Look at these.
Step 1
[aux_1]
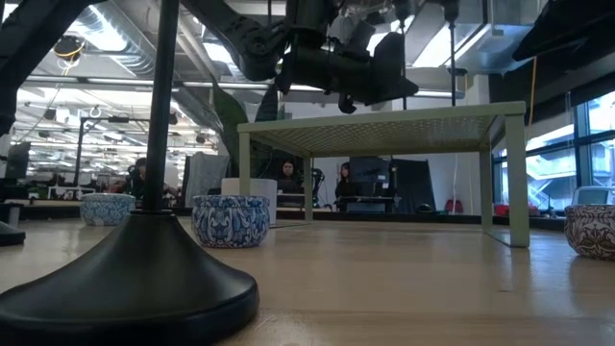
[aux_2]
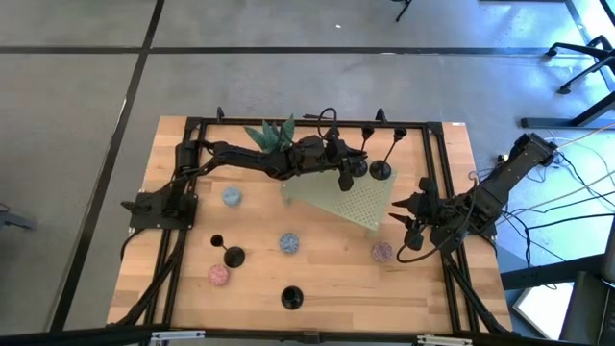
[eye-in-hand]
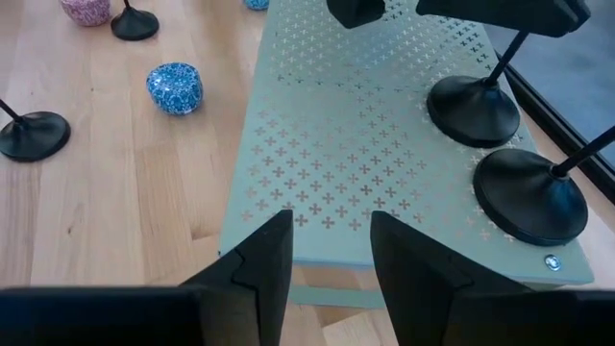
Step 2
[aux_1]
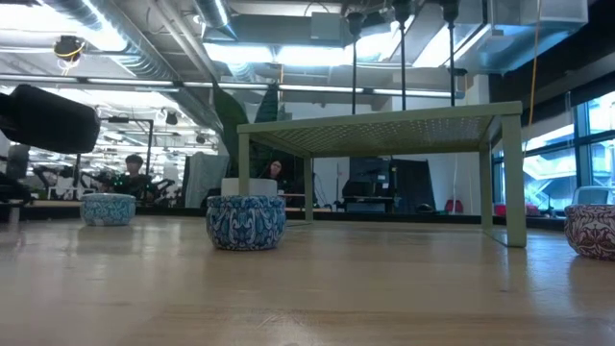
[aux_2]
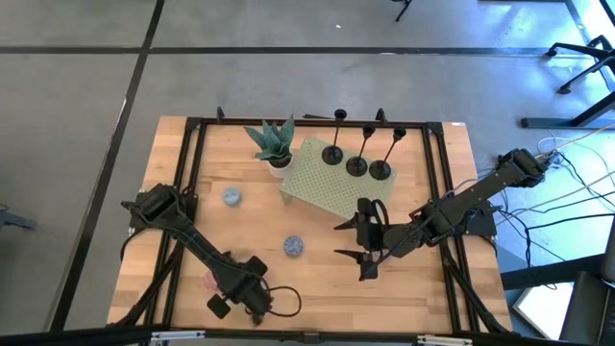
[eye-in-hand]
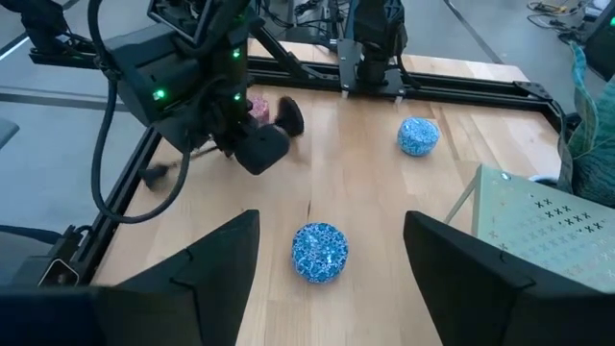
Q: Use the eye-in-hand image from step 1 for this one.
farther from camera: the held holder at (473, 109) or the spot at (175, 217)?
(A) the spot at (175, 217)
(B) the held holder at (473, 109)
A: A
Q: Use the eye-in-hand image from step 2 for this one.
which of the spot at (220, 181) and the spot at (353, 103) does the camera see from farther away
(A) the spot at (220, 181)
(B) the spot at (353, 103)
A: B
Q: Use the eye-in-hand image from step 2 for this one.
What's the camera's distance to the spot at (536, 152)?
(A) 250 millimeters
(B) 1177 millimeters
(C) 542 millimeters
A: C
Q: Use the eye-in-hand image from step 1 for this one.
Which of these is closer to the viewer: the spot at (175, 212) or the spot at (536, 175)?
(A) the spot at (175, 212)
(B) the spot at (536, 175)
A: B
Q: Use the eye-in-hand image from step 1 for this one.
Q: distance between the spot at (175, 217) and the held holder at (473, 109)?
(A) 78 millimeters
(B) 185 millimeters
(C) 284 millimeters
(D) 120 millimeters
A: C
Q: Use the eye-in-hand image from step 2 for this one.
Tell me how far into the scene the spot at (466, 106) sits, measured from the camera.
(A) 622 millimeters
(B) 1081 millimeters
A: A
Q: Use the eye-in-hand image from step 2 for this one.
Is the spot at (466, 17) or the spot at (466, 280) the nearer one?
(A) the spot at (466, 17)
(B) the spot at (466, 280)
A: B
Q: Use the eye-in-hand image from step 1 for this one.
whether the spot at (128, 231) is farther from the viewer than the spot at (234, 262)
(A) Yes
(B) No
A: A
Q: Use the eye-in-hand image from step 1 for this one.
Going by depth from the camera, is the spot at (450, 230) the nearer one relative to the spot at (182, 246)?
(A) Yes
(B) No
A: A
